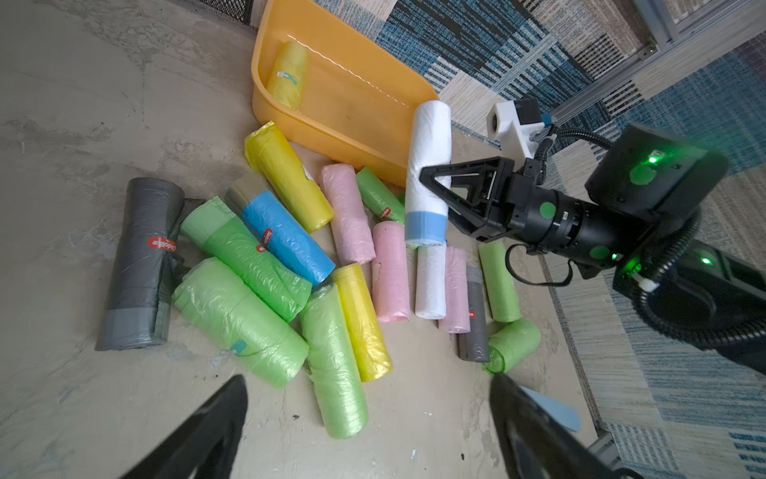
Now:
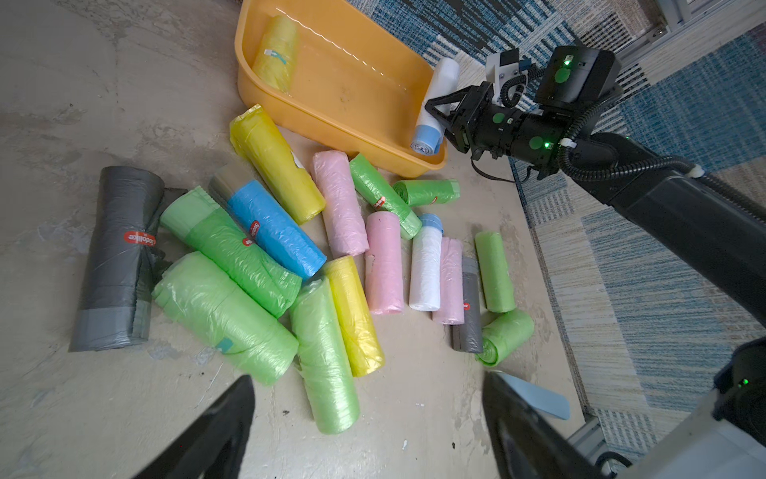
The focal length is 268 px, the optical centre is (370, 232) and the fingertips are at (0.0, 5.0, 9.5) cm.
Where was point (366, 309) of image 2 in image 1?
[374, 315]
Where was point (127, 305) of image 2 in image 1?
[149, 306]
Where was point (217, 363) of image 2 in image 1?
[230, 365]
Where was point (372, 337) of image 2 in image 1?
[380, 342]
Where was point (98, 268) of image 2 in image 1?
[124, 271]
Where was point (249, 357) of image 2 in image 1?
[262, 358]
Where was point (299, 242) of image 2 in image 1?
[309, 250]
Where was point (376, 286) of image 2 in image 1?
[382, 293]
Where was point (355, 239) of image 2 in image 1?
[362, 247]
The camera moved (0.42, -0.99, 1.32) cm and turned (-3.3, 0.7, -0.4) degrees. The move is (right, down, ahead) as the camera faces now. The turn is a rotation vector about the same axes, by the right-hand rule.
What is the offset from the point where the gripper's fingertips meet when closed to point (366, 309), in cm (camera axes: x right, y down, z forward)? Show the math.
Match in image 1: (374, 315)
Lens distortion: small
Without the rotation = (374, 315) rotated by (3.3, -0.7, 0.4) degrees = (370, 298)
Parallax in y = 298 - 309 = -11 px
Pixels from centre = 298 - 232 = 66 px
Depth = (focal length × move down - pixels from centre × move ahead) / parallax = (268 × (-0.99) - 66 × 1.32) / (-11) = (-265.32 - 87.12) / (-11) = -352.44 / (-11) = 32.0 cm
Right of the camera ≈ -0.4 cm
Down from the camera ≈ 8.6 cm
Offset = (right, down, depth) - fingertips = (-0.4, 8.6, 32.0) - (0.0, 5.0, 9.5) = (-0.4, 3.6, 22.5) cm
Between the fingers? no
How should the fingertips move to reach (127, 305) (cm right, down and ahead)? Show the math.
Match in image 1: (149, 306)
Lens distortion: small
Without the rotation = (149, 306) rotated by (3.3, -0.7, 0.4) degrees = (146, 289)
Parallax in x = 146 - 127 = 19 px
Pixels from centre = 146 - 370 = -224 px
Depth = (focal length × move right - pixels from centre × move ahead) / parallax = (268 × 0.42 - (-224) × 1.32) / 19 = (112.56 - (-295.68)) / 19 = 408.24 / 19 = 21.5 cm
Right of the camera ≈ -19.5 cm
Down from the camera ≈ 5.5 cm
Offset = (right, down, depth) - fingertips = (-19.5, 5.5, 21.5) - (0.0, 5.0, 9.5) = (-19.5, 0.5, 12.0) cm
Between the fingers? no
